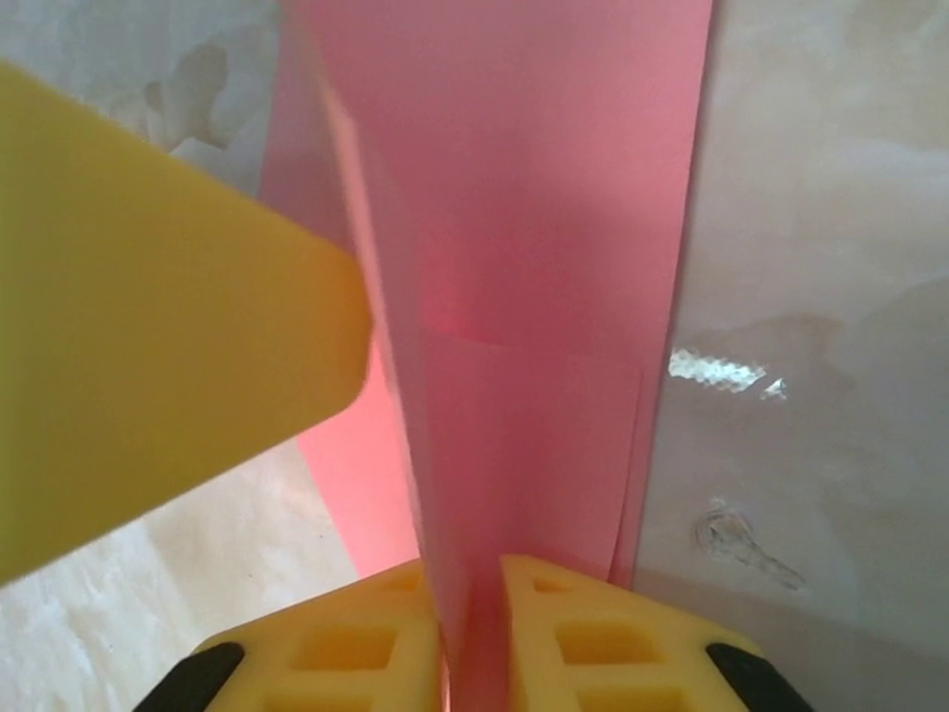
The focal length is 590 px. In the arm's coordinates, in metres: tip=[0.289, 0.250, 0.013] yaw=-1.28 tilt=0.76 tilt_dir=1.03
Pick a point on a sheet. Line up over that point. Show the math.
Sheet: at (519, 223)
Spot straight below the gripper: (482, 581)
Error right in the picture ≈ 0.007 m
Error up in the picture ≈ 0.057 m
Picture right, in the arm's axes = (cos(yaw), sin(yaw)) = (cos(-1.28), sin(-1.28)) = (0.287, -0.958)
Picture up, in the arm's axes = (-sin(yaw), cos(yaw)) = (0.958, 0.287)
Move = error right * picture right + error up * picture up = 0.007 * (0.287, -0.958) + 0.057 * (0.958, 0.287) = (0.057, 0.010) m
Target = tip + move = (0.289, 0.250) + (0.057, 0.010) = (0.346, 0.260) m
Length of the move = sqrt(0.057^2 + 0.010^2) = 0.058 m
Lined up already (within 0.02 m)? 0.058 >= 0.02, so no
